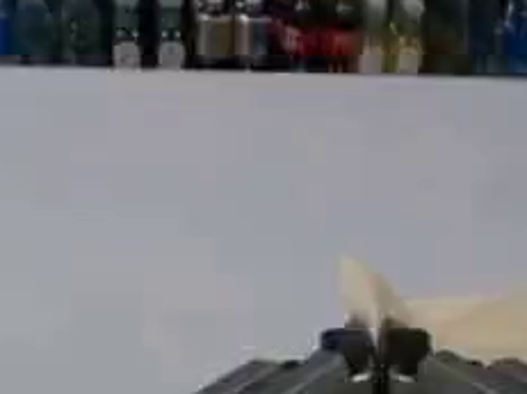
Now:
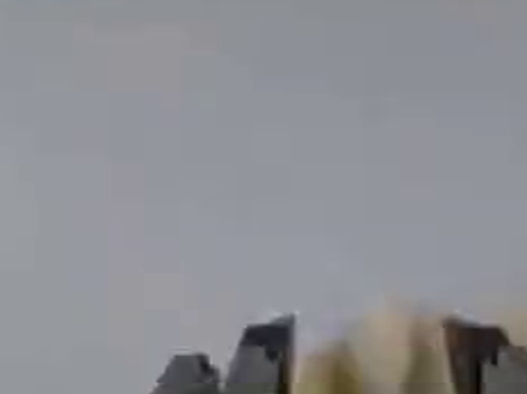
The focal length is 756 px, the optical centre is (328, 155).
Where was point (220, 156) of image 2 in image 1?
[197, 331]
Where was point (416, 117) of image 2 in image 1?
[416, 298]
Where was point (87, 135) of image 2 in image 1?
[47, 284]
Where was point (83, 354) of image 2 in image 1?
out of view
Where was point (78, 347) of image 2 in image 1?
out of view
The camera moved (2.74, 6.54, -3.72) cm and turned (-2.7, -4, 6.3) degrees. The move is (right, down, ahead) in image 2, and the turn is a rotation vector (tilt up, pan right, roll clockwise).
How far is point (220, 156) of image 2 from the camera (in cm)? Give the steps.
Same point in image 1: (197, 331)
Lens distortion: small
With the camera's turn undone = (197, 331) rotated by (2.7, 4, -6.3) degrees = (269, 303)
Parallax in y = 303 - 156 = 147 px
Pixels from centre = 303 - 155 = 148 px
Depth = (focal length * move down - pixels from centre * move ahead) / parallax = (756 * 6.54 - 148 * (-3.72)) / 147 = (4944.24 - (-550.56)) / 147 = 5494.8 / 147 = 37.4 cm
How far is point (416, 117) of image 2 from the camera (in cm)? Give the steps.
Same point in image 1: (416, 298)
Lens distortion: small
With the camera's turn undone = (416, 298) rotated by (2.7, 4, -6.3) degrees = (482, 249)
Parallax in y = 249 - 117 = 132 px
Pixels from centre = 249 - 155 = 94 px
Depth = (focal length * move down - pixels from centre * move ahead) / parallax = (756 * 6.54 - 94 * (-3.72)) / 132 = (4944.24 - (-349.68)) / 132 = 5293.92 / 132 = 40.1 cm
